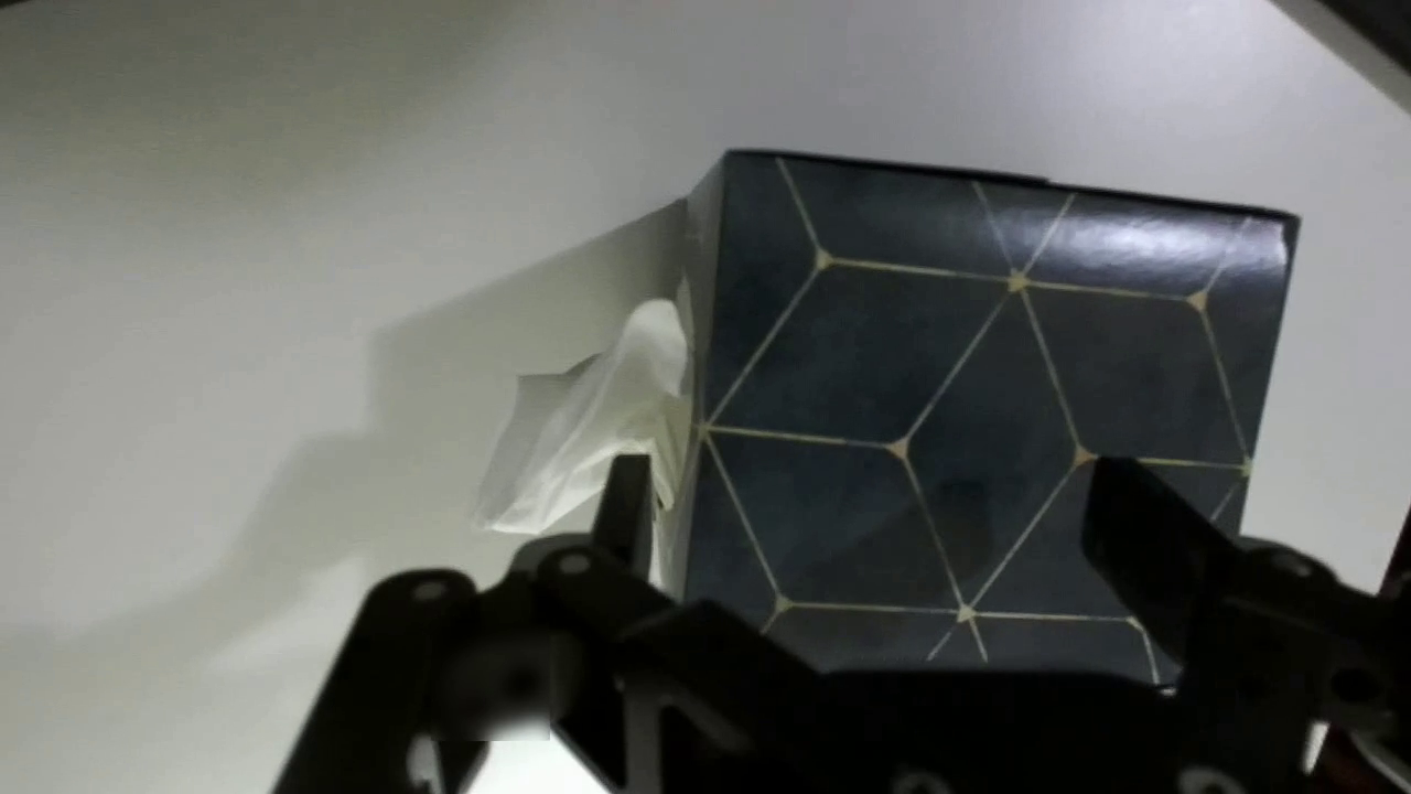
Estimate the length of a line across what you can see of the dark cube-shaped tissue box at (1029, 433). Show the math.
Physical size ≈ 12.6 cm
Edges: (696, 401), (1252, 456)
Size in pixels = sqrt((1252 - 696)^2 + (456 - 401)^2) = 559 px
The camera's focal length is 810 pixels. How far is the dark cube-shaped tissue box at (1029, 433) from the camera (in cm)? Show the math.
Depth = focal length * physical size / size in pixels = 810 * 12.6 / 559 = 18.3 cm
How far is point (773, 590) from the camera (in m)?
0.17
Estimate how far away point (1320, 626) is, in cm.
9.8
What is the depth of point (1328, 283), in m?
0.30
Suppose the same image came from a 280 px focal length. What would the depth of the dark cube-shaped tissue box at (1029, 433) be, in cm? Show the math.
Depth = focal length * physical size / size in pixels = 280 * 12.6 / 559 = 6.3 cm
